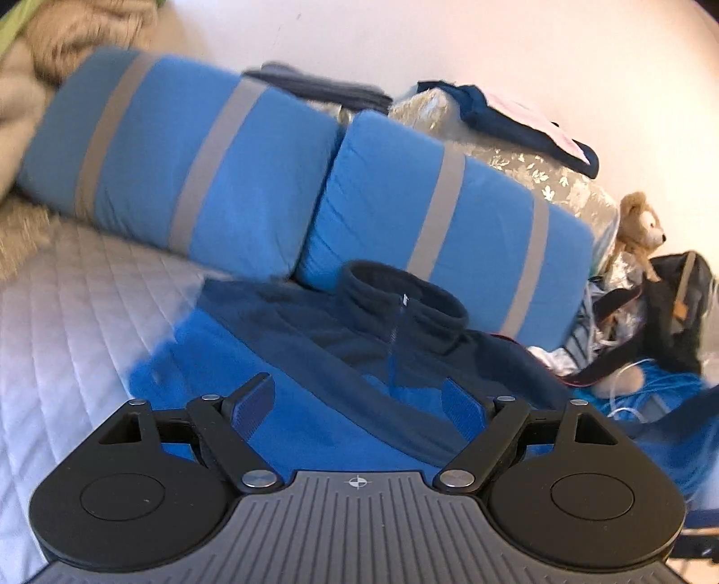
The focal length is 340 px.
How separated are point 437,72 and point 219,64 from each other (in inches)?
23.06

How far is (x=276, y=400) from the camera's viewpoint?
0.948 ft

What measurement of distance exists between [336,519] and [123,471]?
4.8cm

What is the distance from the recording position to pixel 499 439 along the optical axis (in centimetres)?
7.2

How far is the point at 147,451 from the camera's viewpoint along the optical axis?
2.42 inches

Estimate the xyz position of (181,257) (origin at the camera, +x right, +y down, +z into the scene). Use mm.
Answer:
(-293, -74, 501)

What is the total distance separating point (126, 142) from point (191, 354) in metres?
0.403

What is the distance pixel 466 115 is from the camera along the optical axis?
57.7cm

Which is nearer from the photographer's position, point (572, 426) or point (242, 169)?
point (572, 426)

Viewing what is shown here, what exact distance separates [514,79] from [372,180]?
63.6 centimetres

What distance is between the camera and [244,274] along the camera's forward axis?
0.509 meters

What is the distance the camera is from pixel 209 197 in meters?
0.466

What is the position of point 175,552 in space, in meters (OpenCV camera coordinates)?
(-0.029, 0.040, 0.036)

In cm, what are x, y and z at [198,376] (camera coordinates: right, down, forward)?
(-13.8, 6.5, 26.2)

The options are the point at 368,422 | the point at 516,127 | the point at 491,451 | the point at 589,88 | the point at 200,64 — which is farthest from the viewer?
the point at 589,88

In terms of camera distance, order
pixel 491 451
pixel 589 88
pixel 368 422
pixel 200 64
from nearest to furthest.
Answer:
pixel 491 451, pixel 368 422, pixel 200 64, pixel 589 88

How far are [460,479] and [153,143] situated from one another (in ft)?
1.889

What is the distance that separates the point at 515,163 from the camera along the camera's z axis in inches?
25.30

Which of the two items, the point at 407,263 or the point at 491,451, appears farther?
the point at 407,263

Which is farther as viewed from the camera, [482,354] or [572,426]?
[482,354]

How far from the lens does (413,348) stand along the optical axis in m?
0.480

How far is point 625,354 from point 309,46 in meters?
1.050

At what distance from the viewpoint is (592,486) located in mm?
47
